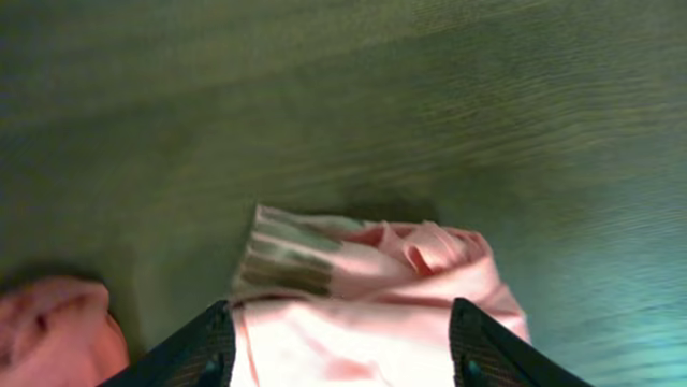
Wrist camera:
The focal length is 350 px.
The z-distance from the camera to the spot at pixel (x=571, y=209) is 9.5 inches.
The z-distance from the camera to the spot at pixel (x=57, y=103) is 10.1 inches.
The z-distance from the camera to the spot at pixel (x=28, y=215) is 9.9 inches.
